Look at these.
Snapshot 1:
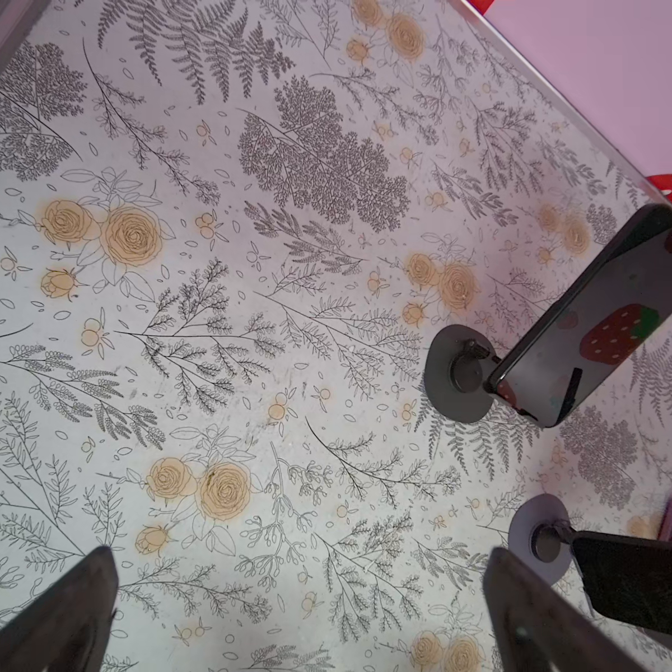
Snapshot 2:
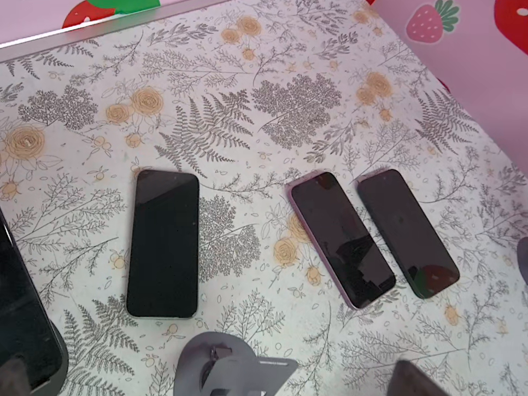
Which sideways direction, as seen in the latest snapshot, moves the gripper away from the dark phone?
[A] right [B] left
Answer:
[A] right
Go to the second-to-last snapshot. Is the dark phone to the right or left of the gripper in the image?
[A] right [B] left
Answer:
[A] right
